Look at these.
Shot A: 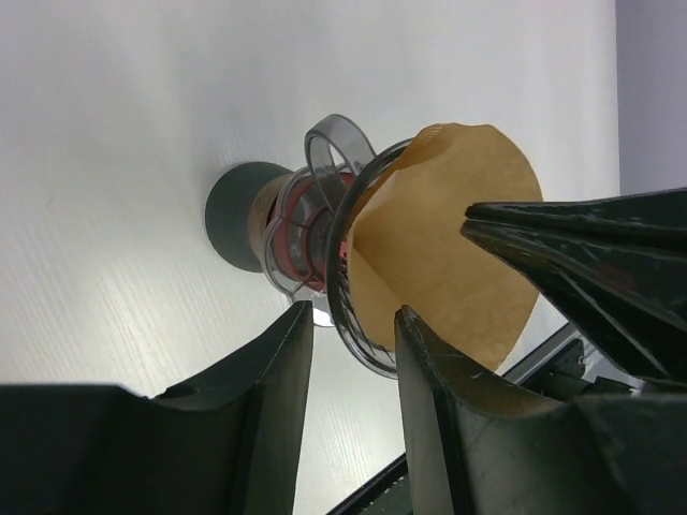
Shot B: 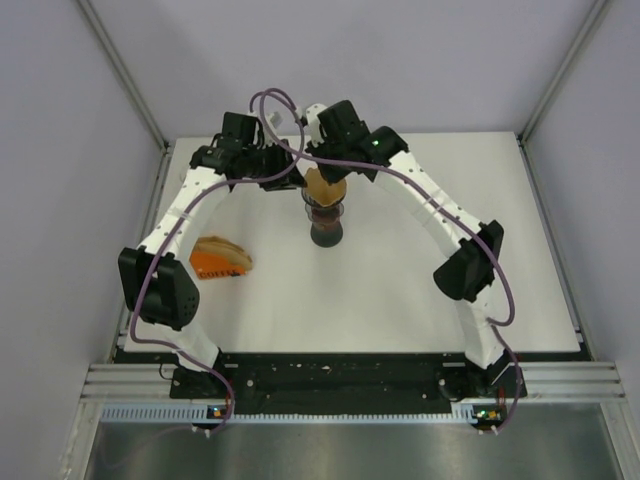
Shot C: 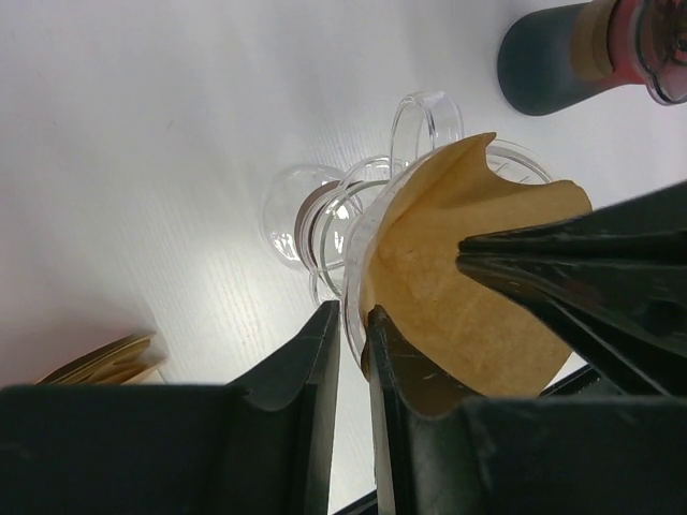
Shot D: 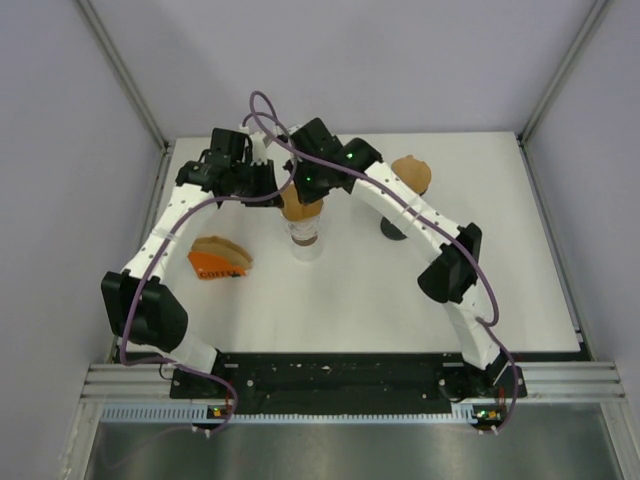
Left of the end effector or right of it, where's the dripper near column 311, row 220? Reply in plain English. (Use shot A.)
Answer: Left.
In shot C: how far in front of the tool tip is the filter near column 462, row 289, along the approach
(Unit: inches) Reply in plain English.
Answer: 0.6 inches or so.
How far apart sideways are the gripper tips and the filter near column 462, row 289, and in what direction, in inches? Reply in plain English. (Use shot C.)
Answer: It's 1.7 inches right.
